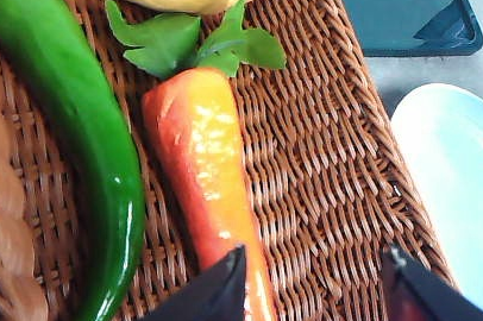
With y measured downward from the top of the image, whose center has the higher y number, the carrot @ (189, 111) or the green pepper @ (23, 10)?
The carrot
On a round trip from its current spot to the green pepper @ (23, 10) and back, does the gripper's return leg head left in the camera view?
No
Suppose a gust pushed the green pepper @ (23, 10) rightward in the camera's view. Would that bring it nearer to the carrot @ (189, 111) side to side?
Yes
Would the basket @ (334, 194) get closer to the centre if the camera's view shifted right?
Yes
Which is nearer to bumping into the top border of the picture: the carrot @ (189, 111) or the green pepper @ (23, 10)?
The green pepper
